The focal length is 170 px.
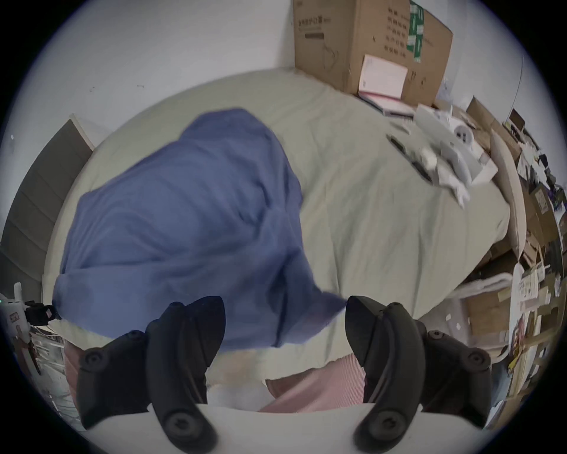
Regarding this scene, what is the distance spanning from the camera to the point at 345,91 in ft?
1.394

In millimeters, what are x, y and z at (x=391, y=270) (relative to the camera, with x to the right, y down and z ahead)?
(126, 50, 165)

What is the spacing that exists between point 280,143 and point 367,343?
298mm

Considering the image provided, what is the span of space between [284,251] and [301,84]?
616 millimetres

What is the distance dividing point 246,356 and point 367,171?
29.6cm

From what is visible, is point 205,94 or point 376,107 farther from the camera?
point 205,94

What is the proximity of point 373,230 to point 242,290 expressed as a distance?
0.173 m

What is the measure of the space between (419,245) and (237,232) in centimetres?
24.5

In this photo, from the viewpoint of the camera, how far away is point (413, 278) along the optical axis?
0.158 meters

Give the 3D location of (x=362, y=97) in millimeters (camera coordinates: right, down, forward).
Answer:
(263, -434, 409)

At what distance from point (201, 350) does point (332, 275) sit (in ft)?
0.459

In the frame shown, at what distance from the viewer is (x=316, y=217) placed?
200 mm

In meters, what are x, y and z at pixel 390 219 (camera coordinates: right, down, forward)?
(0.143, -0.010, 0.195)

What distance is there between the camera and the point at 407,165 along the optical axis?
0.817 ft

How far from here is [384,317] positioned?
0.225 ft

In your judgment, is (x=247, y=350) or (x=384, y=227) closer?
(x=247, y=350)

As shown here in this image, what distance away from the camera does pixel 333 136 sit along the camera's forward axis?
0.926ft

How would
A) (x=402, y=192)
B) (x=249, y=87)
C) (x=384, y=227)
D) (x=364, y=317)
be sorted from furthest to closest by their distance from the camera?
(x=249, y=87) > (x=402, y=192) > (x=384, y=227) > (x=364, y=317)

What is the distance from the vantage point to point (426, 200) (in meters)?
0.209

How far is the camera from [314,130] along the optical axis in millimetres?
292

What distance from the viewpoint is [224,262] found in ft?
0.630

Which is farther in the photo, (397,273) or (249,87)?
(249,87)

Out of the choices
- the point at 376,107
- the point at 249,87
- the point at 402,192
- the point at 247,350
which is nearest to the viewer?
the point at 247,350
